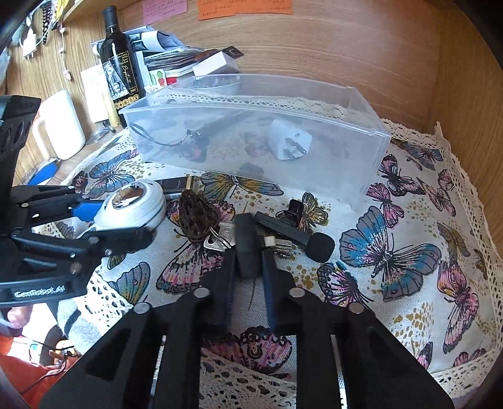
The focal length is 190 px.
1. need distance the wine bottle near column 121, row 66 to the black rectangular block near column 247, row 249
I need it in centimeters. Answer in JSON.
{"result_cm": 38.6}
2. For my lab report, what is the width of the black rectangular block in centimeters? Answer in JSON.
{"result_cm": 1.7}
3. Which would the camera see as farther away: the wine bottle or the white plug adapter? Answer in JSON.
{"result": "wine bottle"}
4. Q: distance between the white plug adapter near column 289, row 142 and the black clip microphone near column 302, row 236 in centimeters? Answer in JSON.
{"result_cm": 7.0}
